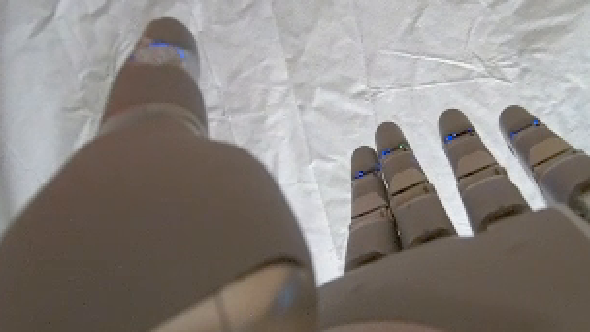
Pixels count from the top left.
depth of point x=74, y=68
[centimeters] 73.4 cm
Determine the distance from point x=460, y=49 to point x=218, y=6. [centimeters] 34.5 cm
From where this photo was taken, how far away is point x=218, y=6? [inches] 24.3 in
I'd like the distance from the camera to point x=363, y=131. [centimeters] 64.5 cm
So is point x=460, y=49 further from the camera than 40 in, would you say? no
